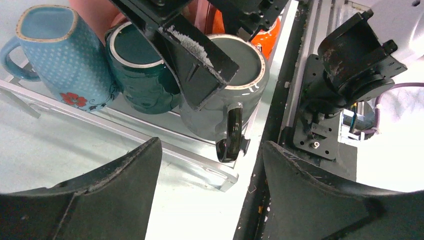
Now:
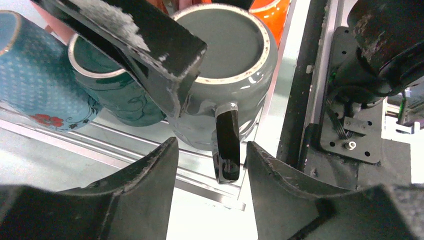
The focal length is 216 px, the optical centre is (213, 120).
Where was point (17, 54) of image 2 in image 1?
[72, 41]
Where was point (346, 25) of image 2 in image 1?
[317, 54]
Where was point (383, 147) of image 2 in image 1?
[338, 148]
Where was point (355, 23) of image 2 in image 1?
[323, 53]
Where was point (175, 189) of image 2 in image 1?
[174, 171]
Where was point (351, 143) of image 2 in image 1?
[316, 143]
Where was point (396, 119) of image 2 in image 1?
[349, 129]
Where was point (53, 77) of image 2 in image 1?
[91, 63]
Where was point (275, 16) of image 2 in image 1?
[268, 40]
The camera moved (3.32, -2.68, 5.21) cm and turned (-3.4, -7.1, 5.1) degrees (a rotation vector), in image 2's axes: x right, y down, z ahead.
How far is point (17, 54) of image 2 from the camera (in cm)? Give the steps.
Match in image 1: (72, 41)
Lens distortion: small
Corrected for the turn = (72, 41) rotated by (3.4, 7.1, -5.1) degrees = (99, 44)
Shift in x = 99 - 17 = 82 px
Pixels from centre = 99 - 213 = -114 px
Depth = (focal length * move right - pixels from centre * move ahead) / shift = (216 * 3.32 - (-114) * 5.21) / 82 = (717.12 - (-593.94)) / 82 = 1311.06 / 82 = 16.0 cm
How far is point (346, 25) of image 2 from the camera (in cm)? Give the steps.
Match in image 1: (317, 54)
Lens distortion: small
Corrected for the turn = (317, 54) rotated by (3.4, 7.1, -5.1) degrees = (347, 23)
Shift in y = 23 - 25 = -2 px, too small to triangulate
Depth by eye: about 33.2 cm
